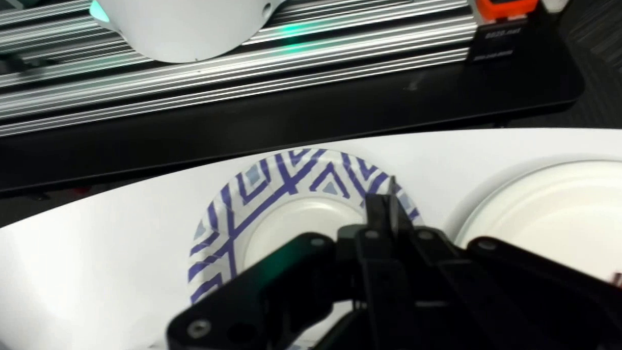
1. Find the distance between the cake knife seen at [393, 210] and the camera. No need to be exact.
15 cm
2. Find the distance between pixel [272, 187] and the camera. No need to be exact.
26 cm
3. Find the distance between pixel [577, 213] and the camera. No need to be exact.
24 cm
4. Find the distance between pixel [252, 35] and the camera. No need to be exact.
30 cm
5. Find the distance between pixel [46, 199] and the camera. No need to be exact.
31 cm
